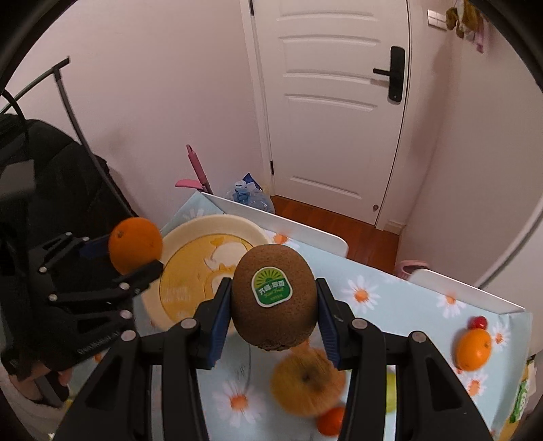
What does the green sticker measure across? [cm] Format: JSON
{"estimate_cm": 1.8}
what is distance of the white door to the camera
[cm] Format: JSON
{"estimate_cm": 85.8}
distance from camera to the green sticker? [cm] Format: JSON
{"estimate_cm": 9.3}
What distance separates the brownish-yellow pear from the camera? [cm] Format: JSON
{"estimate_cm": 14.0}
How far from the brownish-yellow pear at pixel (307, 385) is the green sticker at pixel (273, 297)? [cm] Format: JSON
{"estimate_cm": 11.5}
